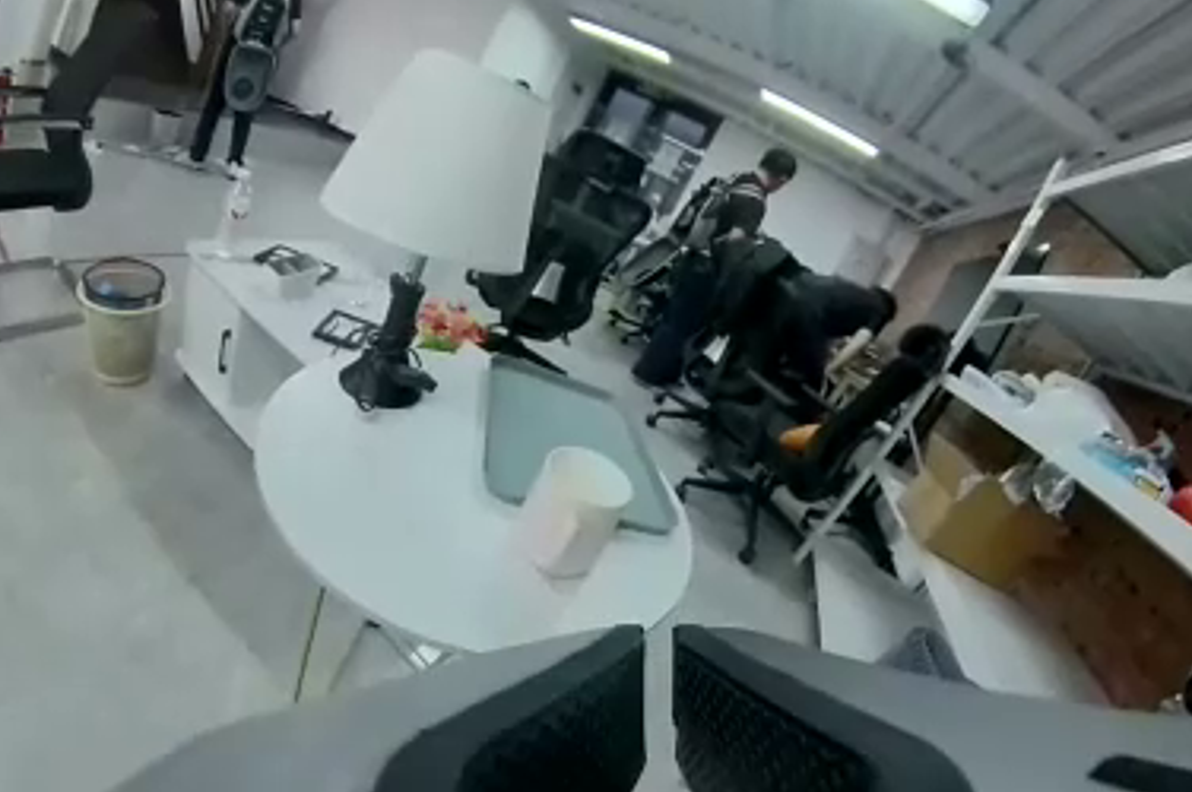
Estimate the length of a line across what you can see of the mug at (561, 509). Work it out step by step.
True size ~ 8.0 cm
Edges: (527, 492), (612, 535)
Apparent size = sqrt((612 - 527)**2 + (535 - 492)**2) = 95 px
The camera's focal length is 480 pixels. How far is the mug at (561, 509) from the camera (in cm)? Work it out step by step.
Distance from the camera = focal length * true size / apparent size = 480 * 8.0 / 95 = 40.4 cm
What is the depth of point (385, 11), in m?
3.446
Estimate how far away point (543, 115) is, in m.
0.409
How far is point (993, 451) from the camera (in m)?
2.013
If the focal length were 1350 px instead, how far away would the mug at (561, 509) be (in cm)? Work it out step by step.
Distance from the camera = focal length * true size / apparent size = 1350 * 8.0 / 95 = 113.7 cm
